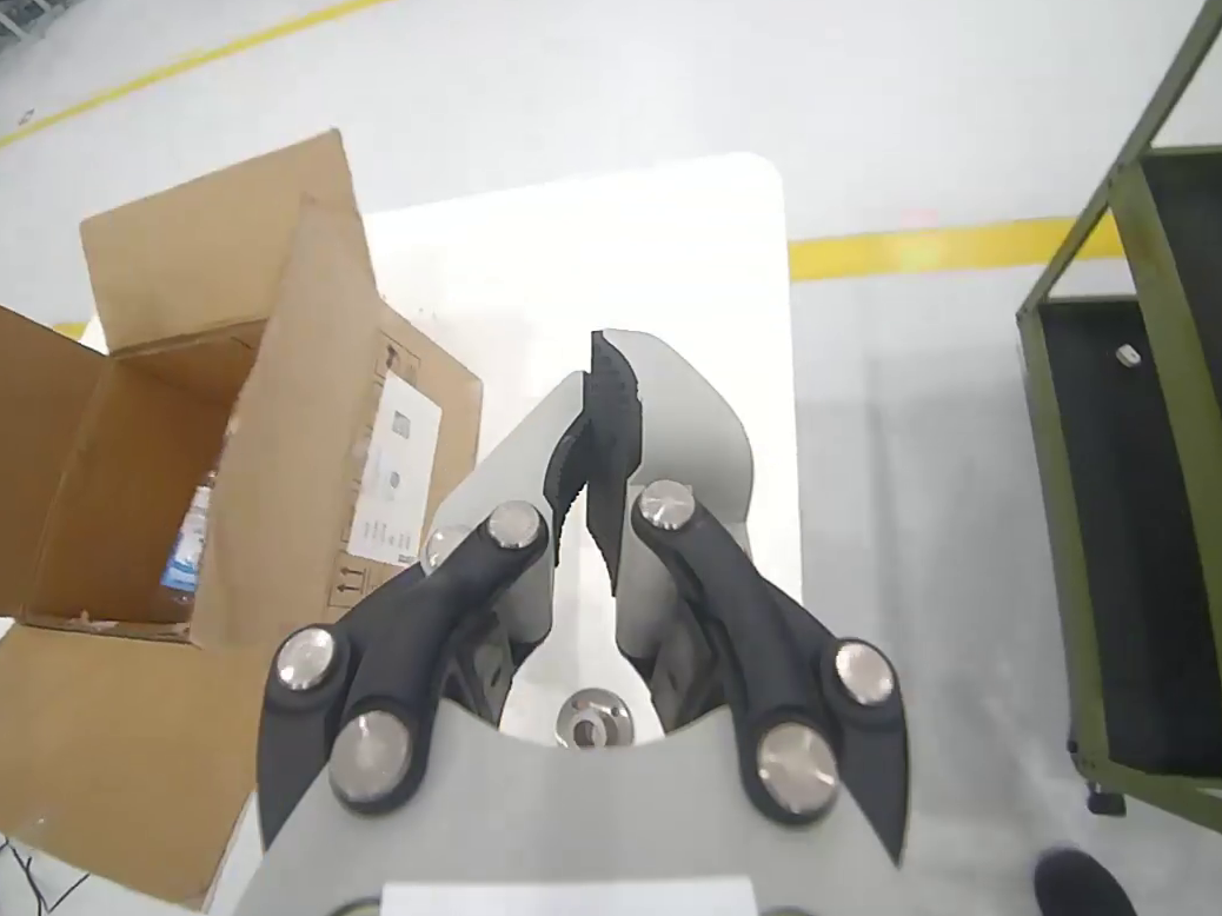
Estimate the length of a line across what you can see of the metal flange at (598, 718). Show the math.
Physical size ≈ 5.6 cm
Opposite edges: (557, 718), (632, 718)
Size in the image = 632 - 557 = 75 px
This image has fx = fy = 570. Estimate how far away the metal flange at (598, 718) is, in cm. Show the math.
Depth = focal length × physical size / size in the image = 570 × 5.6 / 75 = 42.6 cm
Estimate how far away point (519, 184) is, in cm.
157.8
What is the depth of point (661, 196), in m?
0.567
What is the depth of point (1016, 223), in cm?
110.4
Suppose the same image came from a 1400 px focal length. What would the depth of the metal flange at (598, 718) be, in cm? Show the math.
Depth = focal length × physical size / size in the image = 1400 × 5.6 / 75 = 104.5 cm
